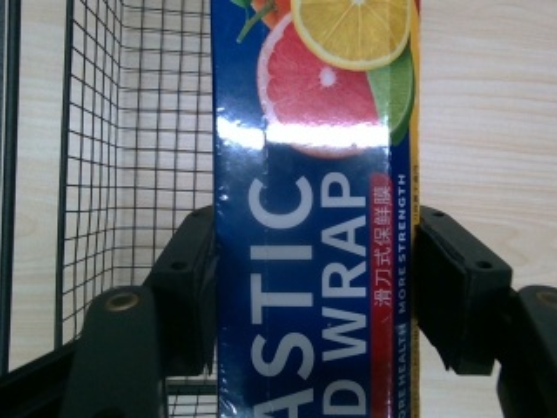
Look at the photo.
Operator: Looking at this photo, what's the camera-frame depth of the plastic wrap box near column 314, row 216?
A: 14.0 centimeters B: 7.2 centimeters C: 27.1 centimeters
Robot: B
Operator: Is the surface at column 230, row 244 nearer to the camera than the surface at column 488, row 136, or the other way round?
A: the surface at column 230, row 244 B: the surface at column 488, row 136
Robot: A
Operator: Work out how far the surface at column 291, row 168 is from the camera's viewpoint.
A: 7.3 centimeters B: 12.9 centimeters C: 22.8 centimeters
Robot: A
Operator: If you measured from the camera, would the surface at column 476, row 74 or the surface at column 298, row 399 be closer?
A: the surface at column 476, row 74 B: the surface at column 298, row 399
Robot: B
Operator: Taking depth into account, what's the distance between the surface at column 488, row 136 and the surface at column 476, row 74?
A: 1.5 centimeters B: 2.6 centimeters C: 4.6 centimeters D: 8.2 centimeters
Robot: C
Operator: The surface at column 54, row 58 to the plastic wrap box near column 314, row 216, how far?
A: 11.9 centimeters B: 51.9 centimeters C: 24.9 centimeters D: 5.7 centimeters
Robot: C
